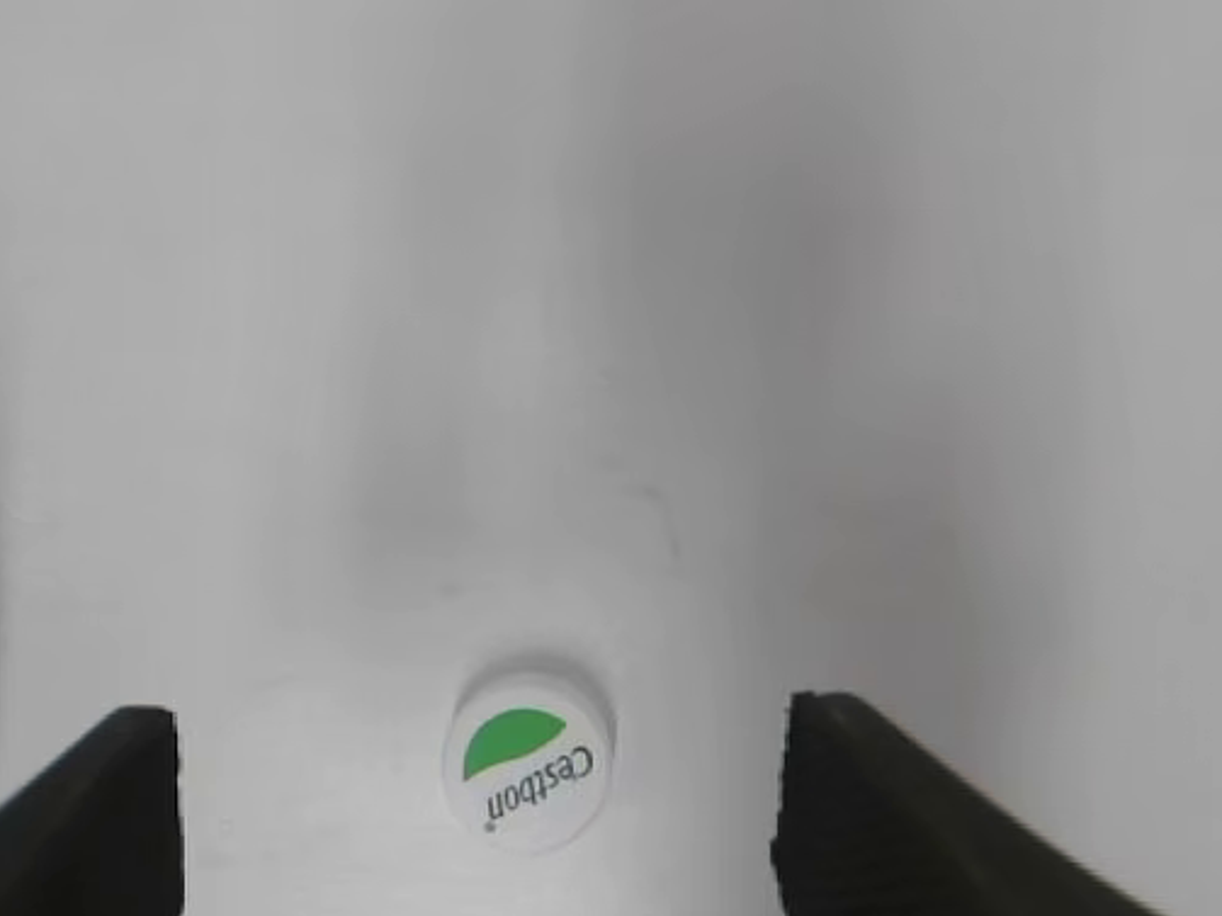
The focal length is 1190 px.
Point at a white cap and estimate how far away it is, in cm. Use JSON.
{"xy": [528, 751], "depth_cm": 20.0}
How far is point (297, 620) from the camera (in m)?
0.219
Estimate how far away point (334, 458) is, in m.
0.217
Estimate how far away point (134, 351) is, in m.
0.220
